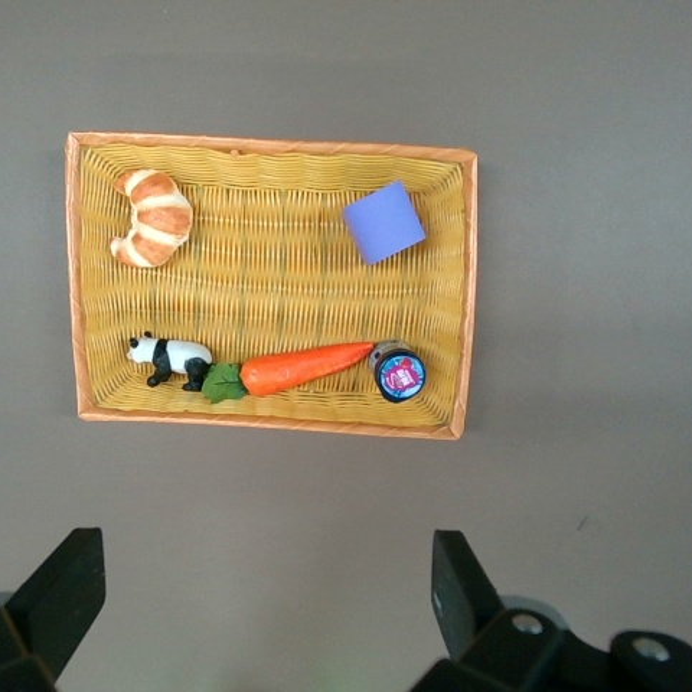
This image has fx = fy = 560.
the carrot separation from fingertips: 17 inches
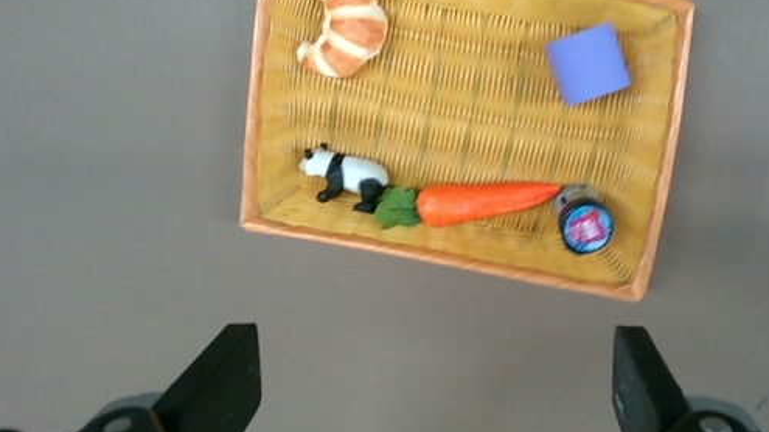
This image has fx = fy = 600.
the carrot separation from fingertips: 17 inches
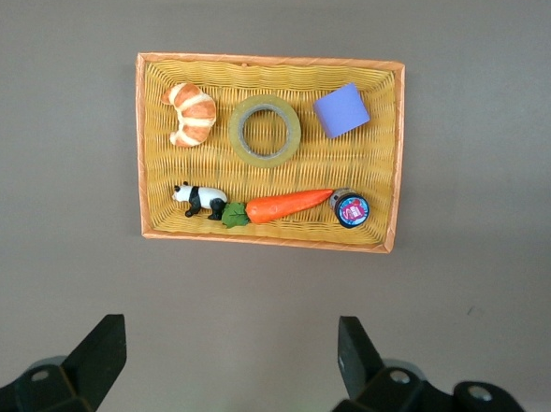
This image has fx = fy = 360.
the carrot separation from fingertips: 17 inches
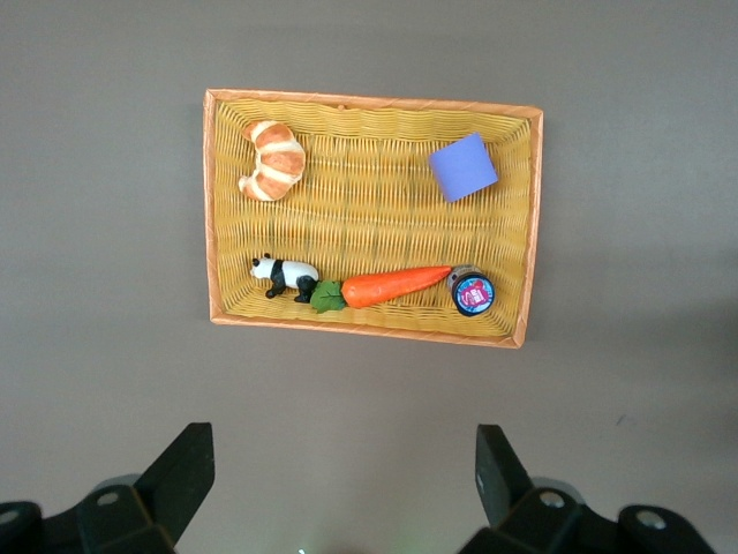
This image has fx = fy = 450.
the carrot separation from fingertips: 16 inches
